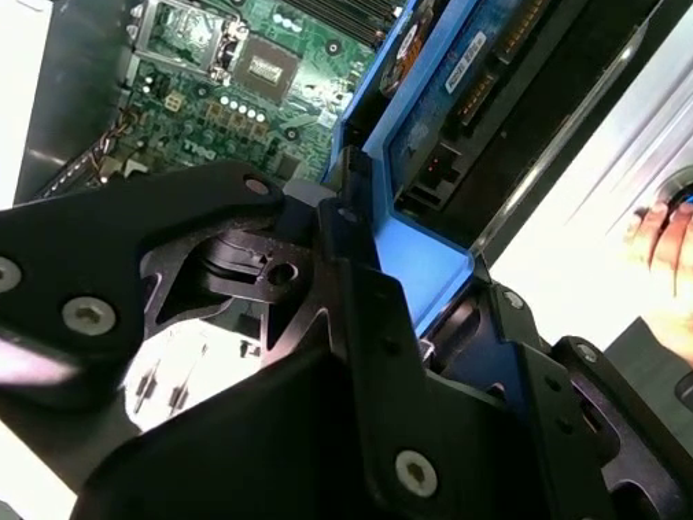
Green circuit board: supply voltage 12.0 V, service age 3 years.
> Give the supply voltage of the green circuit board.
12.0 V
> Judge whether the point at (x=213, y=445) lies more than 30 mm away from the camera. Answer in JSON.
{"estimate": true}
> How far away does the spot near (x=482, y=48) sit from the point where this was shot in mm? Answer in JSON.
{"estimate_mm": 127}
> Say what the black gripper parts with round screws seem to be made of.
They seem to be made of black-coated metal.
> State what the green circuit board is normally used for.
Connecting and running a computer's electronic components
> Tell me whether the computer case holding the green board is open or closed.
Open
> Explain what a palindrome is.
A palindrome is a word or phrase that reads the same forwards and backwards.
